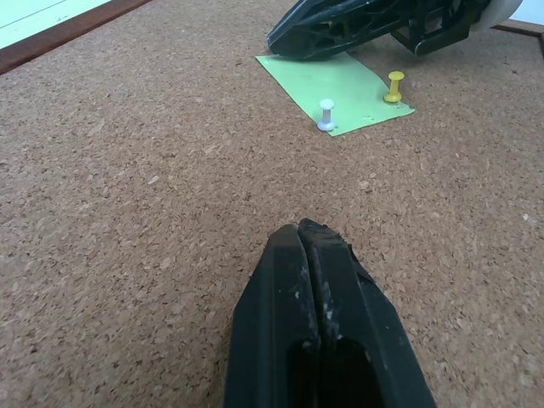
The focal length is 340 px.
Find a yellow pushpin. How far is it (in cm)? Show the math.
Location: (395, 85)
Opposite edges: (391, 102), (396, 71)
Span in pixels = √((396 - 391)² + (102 - 71)²) = 31 px
Physical span ≈ 1.4 cm
Depth = focal length · physical span / span in pixels = 340 · 1.4 / 31 = 15.4 cm
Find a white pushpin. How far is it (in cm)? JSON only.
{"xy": [327, 115], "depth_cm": 14.0}
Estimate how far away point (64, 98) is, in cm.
15.3
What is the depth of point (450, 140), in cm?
14.7
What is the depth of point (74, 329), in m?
0.09
